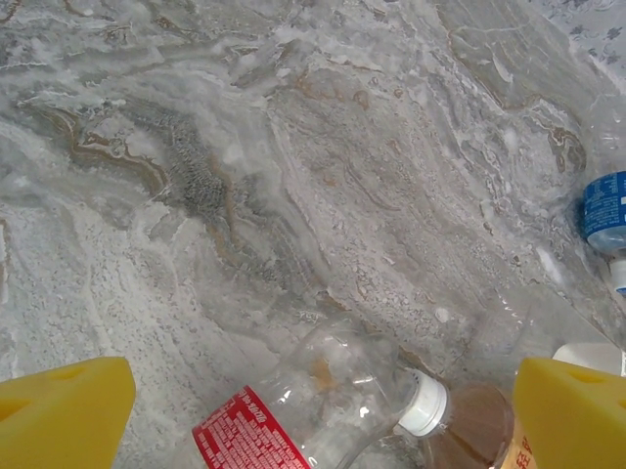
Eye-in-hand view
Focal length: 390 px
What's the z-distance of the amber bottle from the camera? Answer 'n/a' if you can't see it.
19.9 centimetres
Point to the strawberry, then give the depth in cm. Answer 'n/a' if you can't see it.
n/a
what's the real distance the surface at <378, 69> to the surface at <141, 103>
17.6 centimetres
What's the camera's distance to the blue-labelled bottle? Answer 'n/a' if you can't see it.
29.5 centimetres
